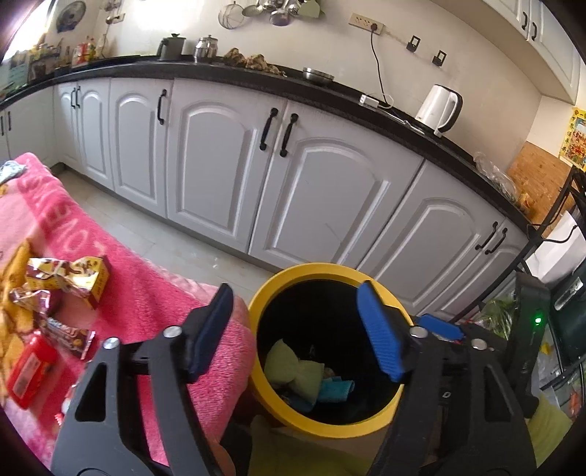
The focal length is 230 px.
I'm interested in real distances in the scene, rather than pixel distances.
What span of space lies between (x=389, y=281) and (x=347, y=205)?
35.5 cm

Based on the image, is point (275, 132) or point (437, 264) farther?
point (437, 264)

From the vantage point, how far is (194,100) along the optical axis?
556 millimetres

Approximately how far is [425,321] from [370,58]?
42.89 inches

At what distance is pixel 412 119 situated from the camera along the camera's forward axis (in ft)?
2.627

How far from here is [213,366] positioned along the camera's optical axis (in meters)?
0.161

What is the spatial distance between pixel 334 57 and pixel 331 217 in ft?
2.595

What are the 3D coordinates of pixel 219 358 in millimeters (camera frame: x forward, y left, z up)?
(168, 65, -110)

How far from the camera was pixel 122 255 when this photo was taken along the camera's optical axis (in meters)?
0.201

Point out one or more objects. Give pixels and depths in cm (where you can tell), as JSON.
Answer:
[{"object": "black rack", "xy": [533, 245]}, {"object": "sponge", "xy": [293, 370], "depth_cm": 34.3}, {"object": "blue cloth", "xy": [335, 389], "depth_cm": 34.8}, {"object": "red packet", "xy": [28, 370]}, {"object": "pink blanket", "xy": [139, 292], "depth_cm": 17.7}, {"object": "white kettle", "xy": [438, 108], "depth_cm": 67.8}]

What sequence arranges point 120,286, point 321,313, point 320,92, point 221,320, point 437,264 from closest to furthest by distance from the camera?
1. point 221,320
2. point 120,286
3. point 321,313
4. point 320,92
5. point 437,264

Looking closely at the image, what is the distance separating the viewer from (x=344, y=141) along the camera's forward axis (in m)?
0.543

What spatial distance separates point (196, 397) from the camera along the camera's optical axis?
0.133 metres

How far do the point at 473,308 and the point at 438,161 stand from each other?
656 millimetres

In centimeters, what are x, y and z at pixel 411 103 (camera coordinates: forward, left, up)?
(84.5, -56.9, 62.1)

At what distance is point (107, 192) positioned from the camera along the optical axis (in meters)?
0.951

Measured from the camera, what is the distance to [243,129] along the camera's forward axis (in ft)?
1.919

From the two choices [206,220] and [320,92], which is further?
[206,220]
